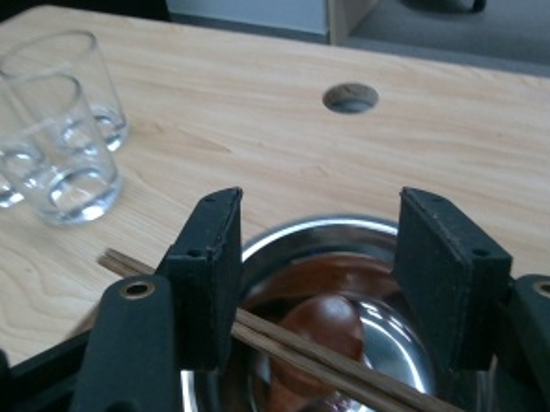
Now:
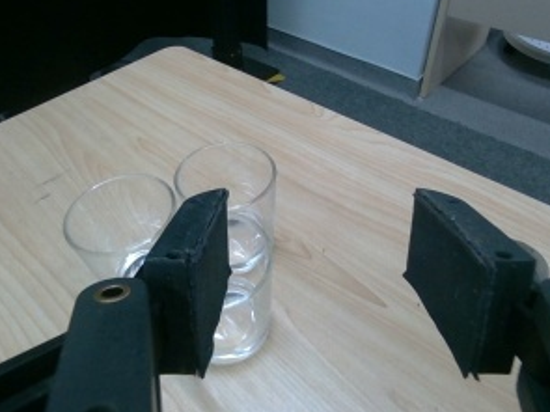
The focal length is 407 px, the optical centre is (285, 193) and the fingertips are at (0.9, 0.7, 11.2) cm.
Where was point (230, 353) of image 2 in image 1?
[82, 215]
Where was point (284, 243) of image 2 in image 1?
[139, 128]
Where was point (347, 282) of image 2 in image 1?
[196, 142]
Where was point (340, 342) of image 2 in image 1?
[187, 184]
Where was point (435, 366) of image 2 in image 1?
[271, 182]
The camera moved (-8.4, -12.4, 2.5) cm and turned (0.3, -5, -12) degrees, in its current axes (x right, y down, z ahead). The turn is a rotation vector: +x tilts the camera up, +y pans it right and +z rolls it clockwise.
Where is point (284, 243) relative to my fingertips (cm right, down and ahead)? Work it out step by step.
Same point in image 1: (139, 128)
Lens distortion: small
With the camera's turn undone = (139, 128) rotated by (-0.3, 5, 12) degrees = (194, 107)
Parallax in y = 107 − 243 = -136 px
Pixels from centre = 107 − 193 = -86 px
Depth = (focal length × move down − pixels from centre × move ahead) / parallax = (407 × (-12.4) − (-86) × 2.5) / (-136) = (-5046.8 − (-215)) / (-136) = -4831.8 / (-136) = 35.5 cm
Right of the camera = (x − centre x) × depth / focal length = (284 − 285) × 35.5 / 407 = -0.1 cm
Down from the camera = (y − centre y) × depth / focal length = (243 − 193) × 35.5 / 407 = 4.4 cm
Offset = (right, down, depth) − fingertips = (-0.1, 4.4, 35.5) − (0.9, 0.7, 11.2) = (-1.0, 3.7, 24.3) cm
Would the fingertips close on that exact spot? no
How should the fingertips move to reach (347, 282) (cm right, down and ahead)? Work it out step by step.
Same point in image 1: (196, 142)
Lens distortion: small
With the camera's turn undone = (196, 142) rotated by (-0.3, 5, 12) degrees = (244, 131)
Parallax in y = 131 − 282 = -151 px
Pixels from centre = 131 − 193 = -62 px
Depth = (focal length × move down − pixels from centre × move ahead) / parallax = (407 × (-12.4) − (-62) × 2.5) / (-151) = (-5046.8 − (-155)) / (-151) = -4891.8 / (-151) = 32.4 cm
Right of the camera = (x − centre x) × depth / focal length = (347 − 285) × 32.4 / 407 = 4.9 cm
Down from the camera = (y − centre y) × depth / focal length = (282 − 193) × 32.4 / 407 = 7.1 cm
Offset = (right, down, depth) − fingertips = (4.9, 7.1, 32.4) − (0.9, 0.7, 11.2) = (4.0, 6.4, 21.2) cm
Would the fingertips close on that exact spot? no
